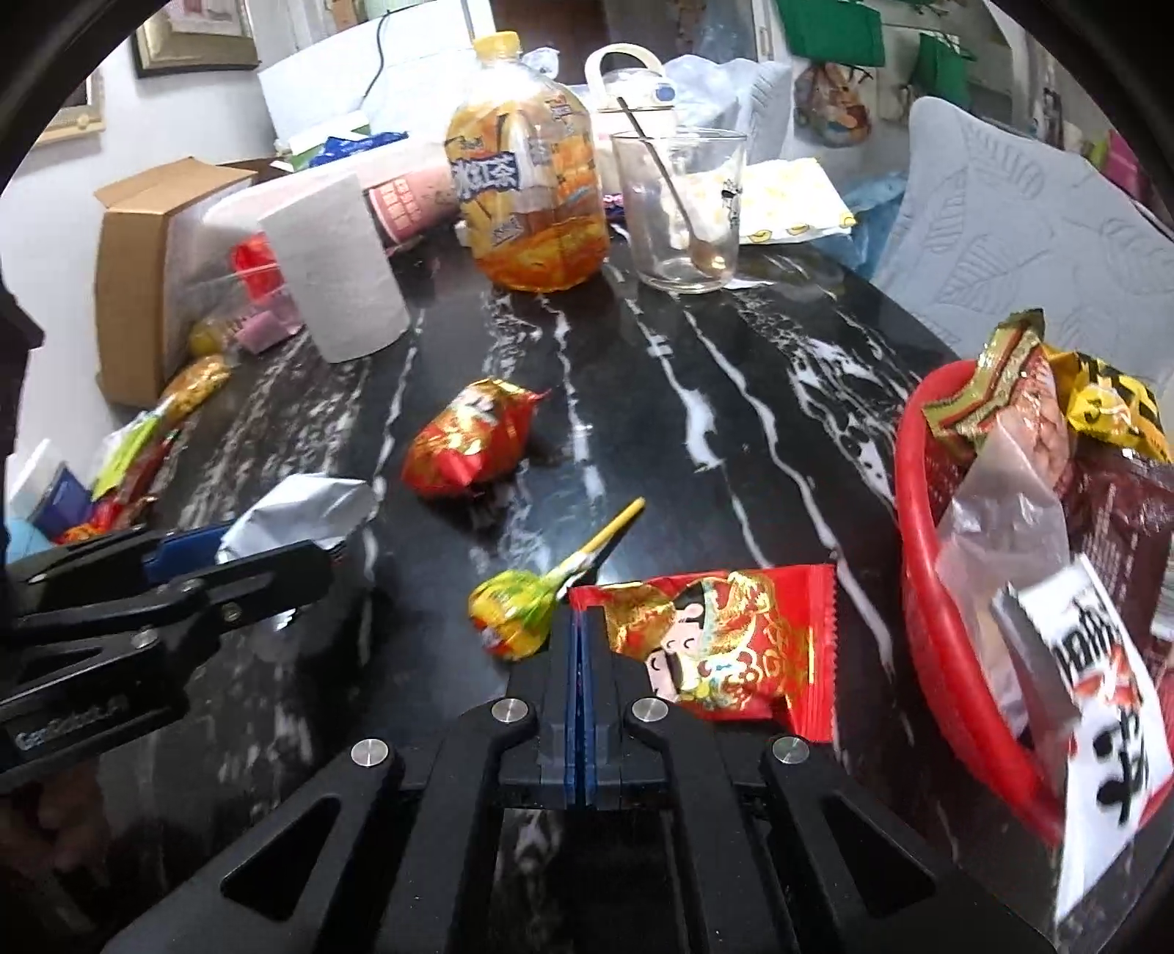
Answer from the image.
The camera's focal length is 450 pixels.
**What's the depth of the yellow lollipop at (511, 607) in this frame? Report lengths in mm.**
126 mm.

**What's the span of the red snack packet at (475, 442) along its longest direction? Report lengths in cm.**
6.0 cm.

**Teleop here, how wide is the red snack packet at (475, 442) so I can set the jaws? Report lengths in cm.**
3.6 cm.

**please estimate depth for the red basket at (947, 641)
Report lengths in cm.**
6.6 cm.

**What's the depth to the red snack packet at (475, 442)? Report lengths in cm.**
16.6 cm.

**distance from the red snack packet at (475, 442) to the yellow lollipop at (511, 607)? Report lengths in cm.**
6.9 cm.

